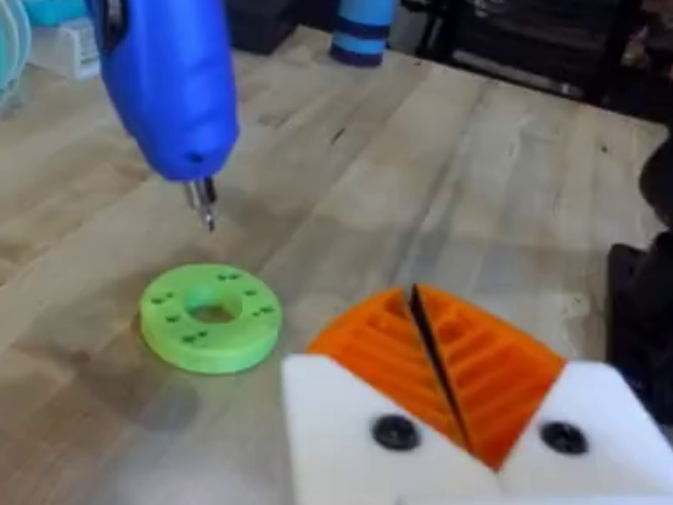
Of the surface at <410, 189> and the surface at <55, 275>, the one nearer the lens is the surface at <55, 275>.
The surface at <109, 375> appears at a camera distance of 36 centimeters.
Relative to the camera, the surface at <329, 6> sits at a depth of 184 centimeters.
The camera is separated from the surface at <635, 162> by 79 centimeters.
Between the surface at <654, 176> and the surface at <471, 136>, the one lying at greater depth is the surface at <471, 136>.
